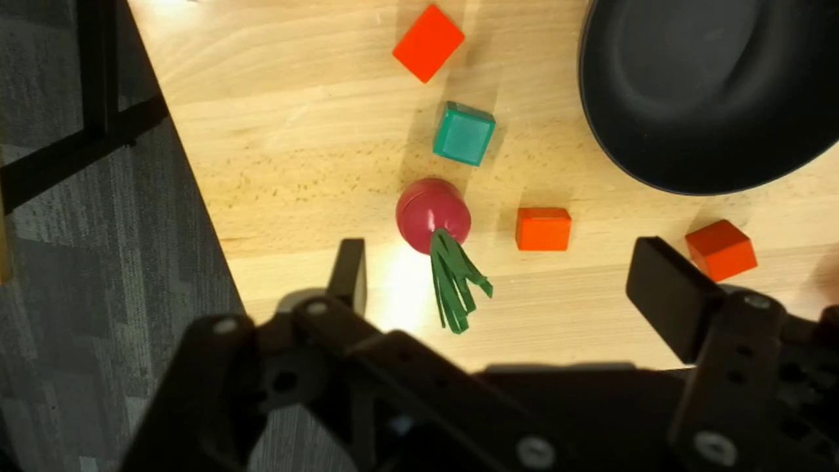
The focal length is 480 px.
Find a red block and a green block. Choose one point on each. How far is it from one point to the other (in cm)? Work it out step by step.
Red block: at (432, 40), depth ≈ 27.9 cm
Green block: at (467, 123), depth ≈ 31.4 cm
Gap across the image ≈ 4.6 cm
Depth gap = 31.4 - 27.9 = 3.5 cm
Total distance = sqrt(gap across the image^2 + depth gap^2) = sqrt(4.6^2 + 3.5^2) = 5.8 cm
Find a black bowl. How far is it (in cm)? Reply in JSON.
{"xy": [709, 73], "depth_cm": 31.5}
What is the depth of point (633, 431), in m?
0.08
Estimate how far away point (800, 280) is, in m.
0.40
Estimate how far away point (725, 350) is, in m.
0.09
